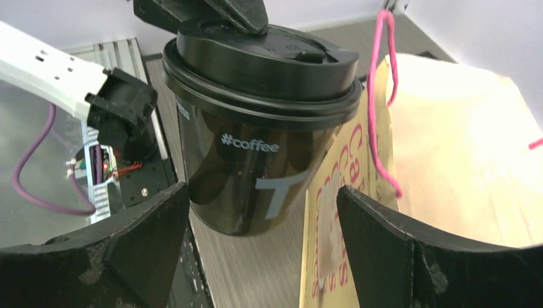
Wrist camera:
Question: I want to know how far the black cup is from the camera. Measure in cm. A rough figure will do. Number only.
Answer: 9

